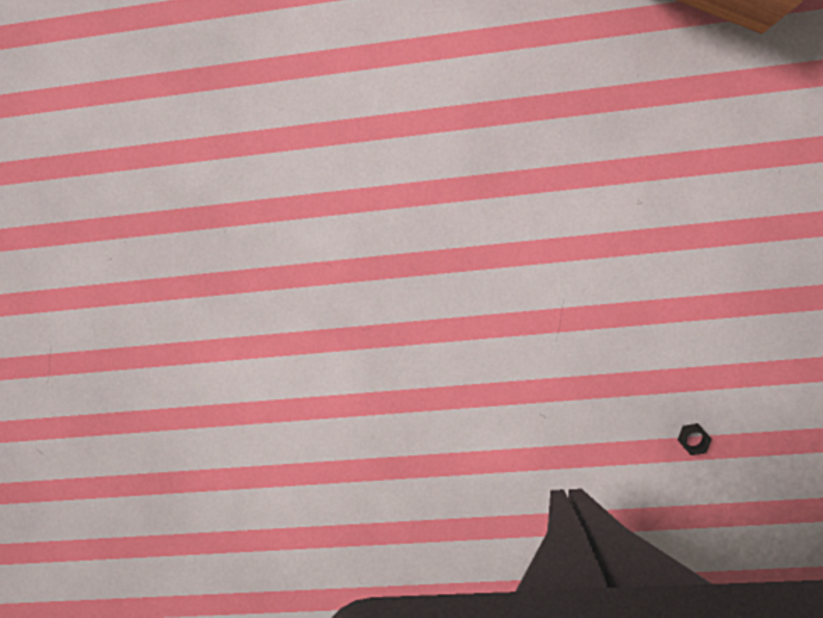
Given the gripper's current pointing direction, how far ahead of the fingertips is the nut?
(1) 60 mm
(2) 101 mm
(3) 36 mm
(1)
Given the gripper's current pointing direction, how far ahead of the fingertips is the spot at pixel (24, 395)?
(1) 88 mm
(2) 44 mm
(1)
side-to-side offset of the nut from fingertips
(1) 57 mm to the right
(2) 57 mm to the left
(1)
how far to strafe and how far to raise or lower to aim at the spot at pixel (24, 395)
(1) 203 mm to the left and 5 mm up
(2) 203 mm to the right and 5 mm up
(1)
